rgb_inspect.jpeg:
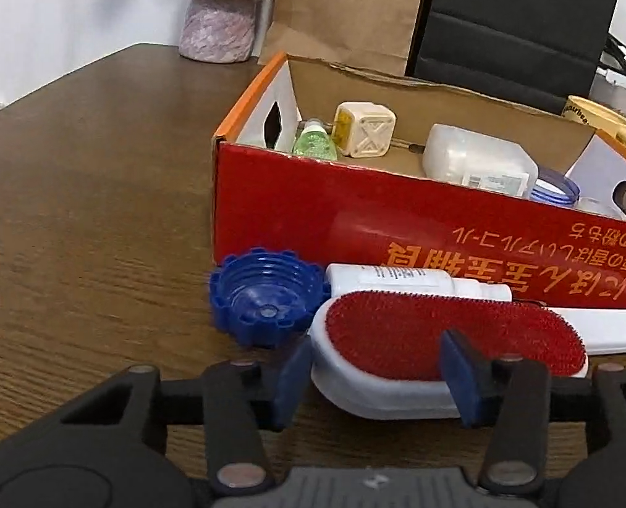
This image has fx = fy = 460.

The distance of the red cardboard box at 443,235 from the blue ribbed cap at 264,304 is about 0.092 m.
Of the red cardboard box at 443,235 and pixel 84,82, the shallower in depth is the red cardboard box at 443,235.
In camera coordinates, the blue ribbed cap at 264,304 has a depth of 0.197 m.
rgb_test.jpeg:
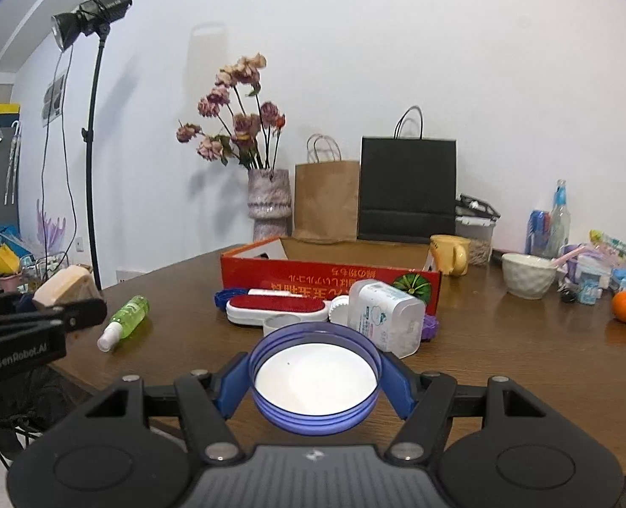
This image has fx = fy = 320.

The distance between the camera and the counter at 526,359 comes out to 0.287 m.
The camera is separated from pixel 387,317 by 0.304 m.
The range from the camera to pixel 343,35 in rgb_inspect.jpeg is 0.584 m.
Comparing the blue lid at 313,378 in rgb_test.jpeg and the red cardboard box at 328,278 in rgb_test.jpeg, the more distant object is the red cardboard box.
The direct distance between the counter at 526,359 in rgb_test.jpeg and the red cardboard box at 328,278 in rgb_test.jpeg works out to 0.285 m.
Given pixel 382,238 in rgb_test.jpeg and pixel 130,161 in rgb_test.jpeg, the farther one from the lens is pixel 130,161 in rgb_test.jpeg.
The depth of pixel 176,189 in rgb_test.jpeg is 1.163 m.
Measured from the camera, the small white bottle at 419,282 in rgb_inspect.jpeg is 0.214 m away.
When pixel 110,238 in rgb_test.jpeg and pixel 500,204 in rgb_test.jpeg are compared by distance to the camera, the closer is pixel 500,204 in rgb_test.jpeg.
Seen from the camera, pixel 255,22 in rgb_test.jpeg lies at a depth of 0.932 m.
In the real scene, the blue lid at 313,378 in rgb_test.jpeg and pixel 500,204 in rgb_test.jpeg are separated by 0.880 m, point to point.
